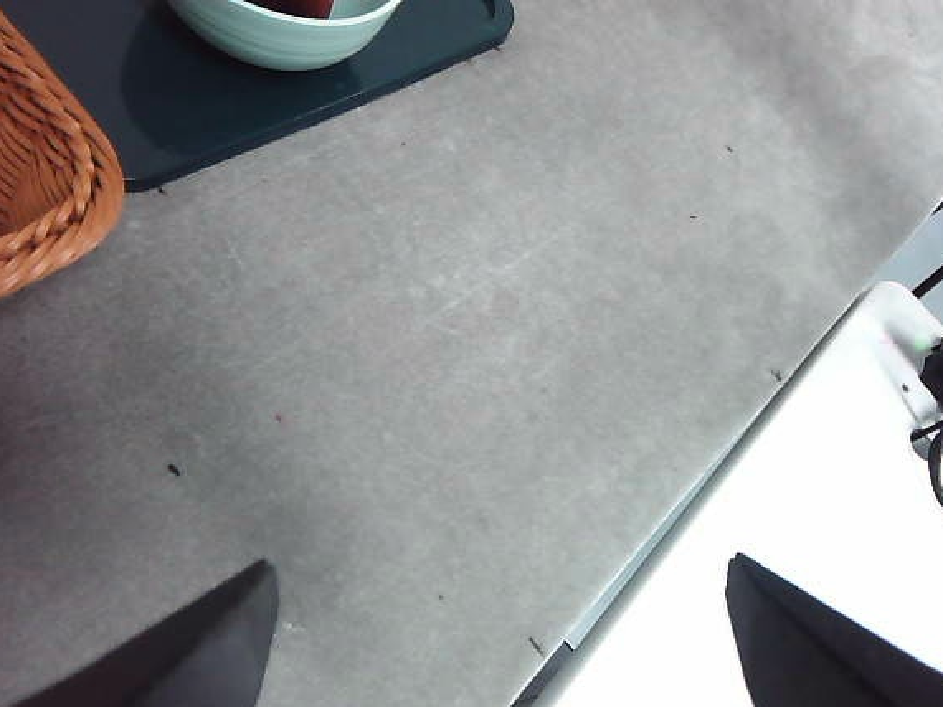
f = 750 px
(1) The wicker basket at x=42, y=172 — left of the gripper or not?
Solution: yes
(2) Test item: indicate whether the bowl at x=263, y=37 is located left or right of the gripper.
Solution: left
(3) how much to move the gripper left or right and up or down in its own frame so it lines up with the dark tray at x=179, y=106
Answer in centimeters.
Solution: 14.5 centimeters to the left and 7.5 centimeters up
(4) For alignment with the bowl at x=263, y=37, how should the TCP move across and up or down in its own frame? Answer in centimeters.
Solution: 10.1 centimeters to the left and 10.1 centimeters up
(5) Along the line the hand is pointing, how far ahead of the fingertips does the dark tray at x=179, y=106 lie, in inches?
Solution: ~9.9 inches
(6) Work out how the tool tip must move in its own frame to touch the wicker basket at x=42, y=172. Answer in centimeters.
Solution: 15.6 centimeters to the left, 5.3 centimeters up and 15.8 centimeters forward
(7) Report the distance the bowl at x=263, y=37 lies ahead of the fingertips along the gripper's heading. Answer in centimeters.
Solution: ~23.9 centimeters
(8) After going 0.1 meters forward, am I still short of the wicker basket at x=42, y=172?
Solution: yes
